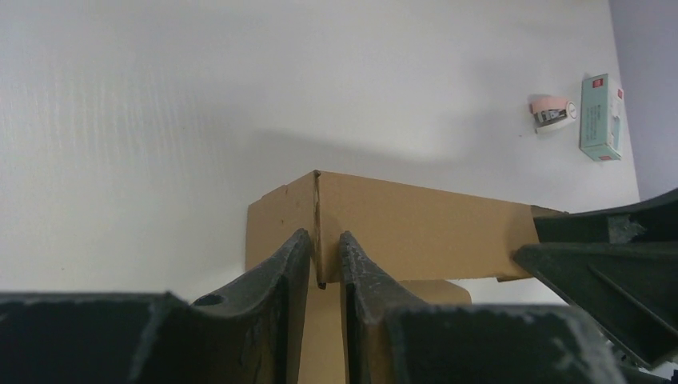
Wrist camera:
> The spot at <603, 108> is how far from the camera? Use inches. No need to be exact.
19
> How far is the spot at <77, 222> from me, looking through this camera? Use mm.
179
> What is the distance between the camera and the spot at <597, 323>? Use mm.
187
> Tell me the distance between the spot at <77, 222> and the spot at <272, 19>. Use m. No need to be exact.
0.18
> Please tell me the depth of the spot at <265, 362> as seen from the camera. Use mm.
64
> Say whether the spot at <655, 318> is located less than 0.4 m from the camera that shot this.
Yes
